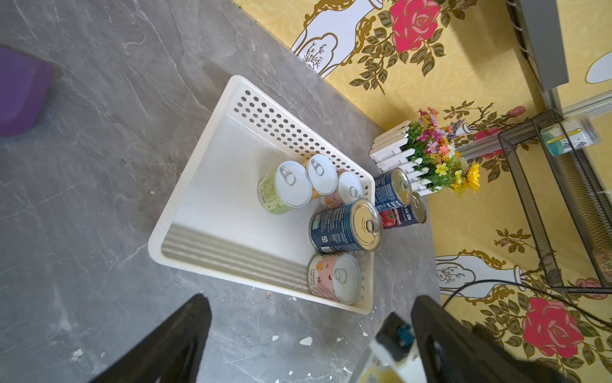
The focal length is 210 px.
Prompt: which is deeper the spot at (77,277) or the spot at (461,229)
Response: the spot at (461,229)

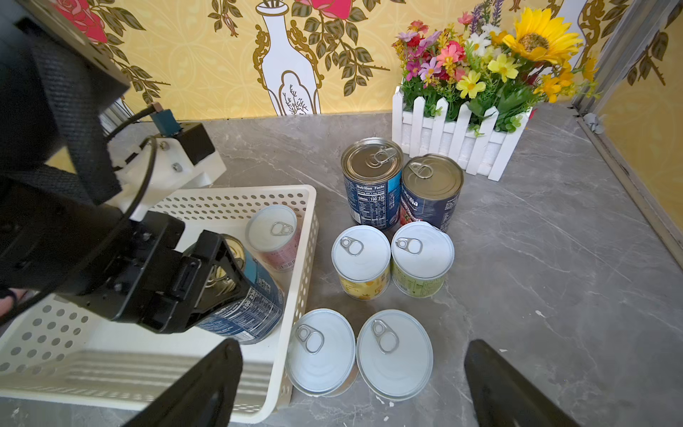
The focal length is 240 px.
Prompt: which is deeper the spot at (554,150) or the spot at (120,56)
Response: the spot at (120,56)

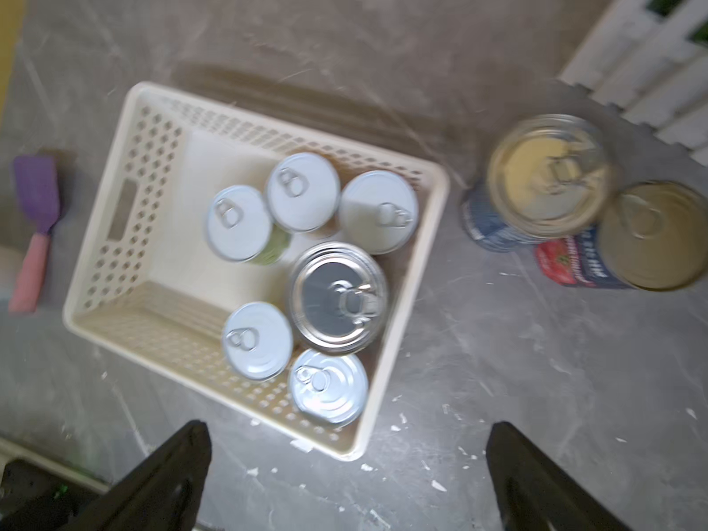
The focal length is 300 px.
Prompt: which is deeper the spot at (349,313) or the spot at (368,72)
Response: the spot at (368,72)

